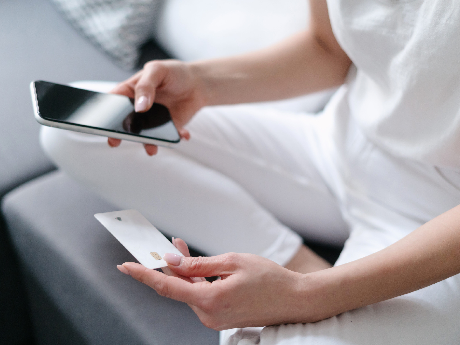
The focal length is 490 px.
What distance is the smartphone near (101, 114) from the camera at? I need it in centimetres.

It's roughly 49.8 cm from the lens.

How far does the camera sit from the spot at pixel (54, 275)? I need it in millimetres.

Roughly 591 mm from the viewpoint.

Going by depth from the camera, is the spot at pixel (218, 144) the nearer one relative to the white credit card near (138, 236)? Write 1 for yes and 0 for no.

0

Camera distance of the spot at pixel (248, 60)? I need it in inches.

Depth: 25.4 in.

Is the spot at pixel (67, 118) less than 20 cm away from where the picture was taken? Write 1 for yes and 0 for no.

0

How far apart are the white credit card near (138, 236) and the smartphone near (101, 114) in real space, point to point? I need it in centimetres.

It's about 16.1 cm.

